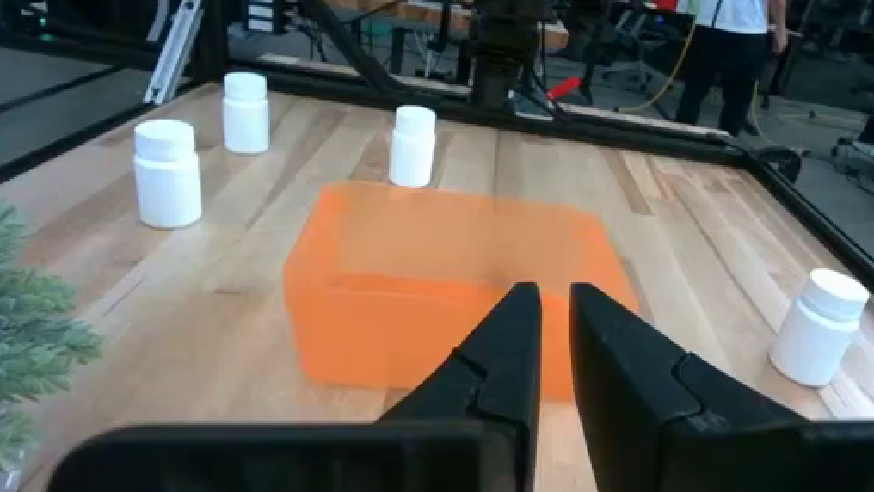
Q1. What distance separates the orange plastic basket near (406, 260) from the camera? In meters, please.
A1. approximately 0.397 m

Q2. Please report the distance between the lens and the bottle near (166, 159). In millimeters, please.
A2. approximately 381 mm

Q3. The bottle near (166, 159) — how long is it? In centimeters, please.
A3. approximately 7.6 cm

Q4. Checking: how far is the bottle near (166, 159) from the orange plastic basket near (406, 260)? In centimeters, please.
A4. approximately 17.8 cm

